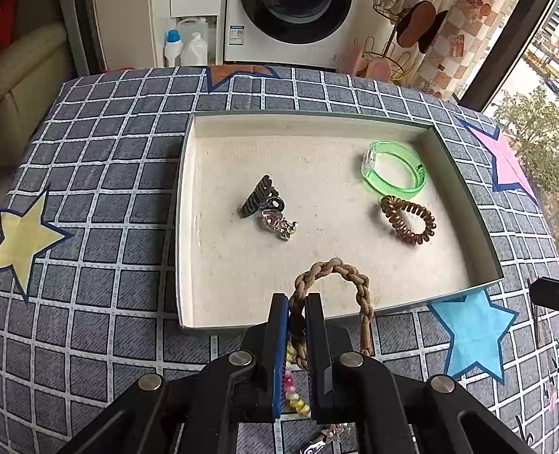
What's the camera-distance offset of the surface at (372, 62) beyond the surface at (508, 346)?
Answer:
Around 89.0cm
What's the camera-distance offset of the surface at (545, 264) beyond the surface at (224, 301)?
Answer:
Around 5.9cm
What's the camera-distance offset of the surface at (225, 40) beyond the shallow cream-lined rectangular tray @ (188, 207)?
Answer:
Around 93.1cm
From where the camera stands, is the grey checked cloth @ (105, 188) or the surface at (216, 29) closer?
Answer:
The grey checked cloth @ (105, 188)
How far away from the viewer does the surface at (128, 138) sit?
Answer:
Around 29.4cm
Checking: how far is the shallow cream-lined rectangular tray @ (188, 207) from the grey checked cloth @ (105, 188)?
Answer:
Around 10.0cm
